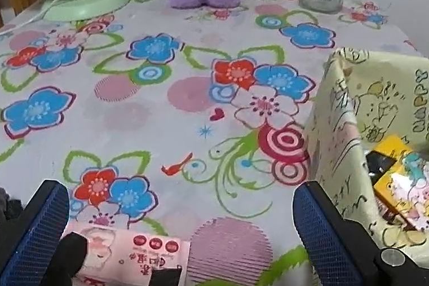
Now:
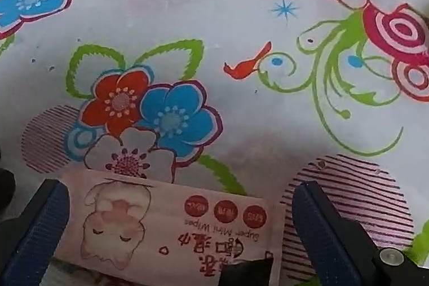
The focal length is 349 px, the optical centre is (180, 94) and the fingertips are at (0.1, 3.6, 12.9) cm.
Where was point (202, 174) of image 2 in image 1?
[144, 226]
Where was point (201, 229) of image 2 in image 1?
[142, 252]
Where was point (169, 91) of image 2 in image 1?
[128, 181]
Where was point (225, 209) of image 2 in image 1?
[155, 242]
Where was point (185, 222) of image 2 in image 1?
[133, 248]
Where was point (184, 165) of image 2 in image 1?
[134, 221]
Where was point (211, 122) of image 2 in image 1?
[151, 199]
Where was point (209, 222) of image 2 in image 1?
[146, 248]
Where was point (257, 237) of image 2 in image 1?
[172, 257]
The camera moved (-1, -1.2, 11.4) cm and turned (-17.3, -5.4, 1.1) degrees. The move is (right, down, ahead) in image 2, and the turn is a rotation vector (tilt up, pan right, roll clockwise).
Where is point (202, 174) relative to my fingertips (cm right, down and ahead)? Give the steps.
Match in image 1: (144, 226)
Lens distortion: too large to triangulate
Depth by eye ≈ 13.9 cm
Right of the camera = (x - centre x) * depth / focal length = (202 - 180) * 13.9 / 349 = 0.9 cm
Down from the camera = (y - centre y) * depth / focal length = (174 - 94) * 13.9 / 349 = 3.2 cm
Offset = (right, down, depth) - fingertips = (0.9, 3.2, 13.9) - (0.1, 3.6, 12.9) = (0.8, -0.4, 1.0) cm
Would closing now pinch that exact spot? maybe
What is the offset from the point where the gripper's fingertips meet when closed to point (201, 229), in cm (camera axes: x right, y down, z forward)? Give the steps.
Match in image 1: (142, 252)
Lens distortion: too large to triangulate
Depth by eye ≈ 11.6 cm
Right of the camera ≈ 0.8 cm
Down from the camera ≈ 4.8 cm
Offset = (right, down, depth) - fingertips = (0.8, 4.8, 11.6) - (0.1, 3.6, 12.9) = (0.7, 1.2, -1.3) cm
Would closing now pinch that exact spot? yes
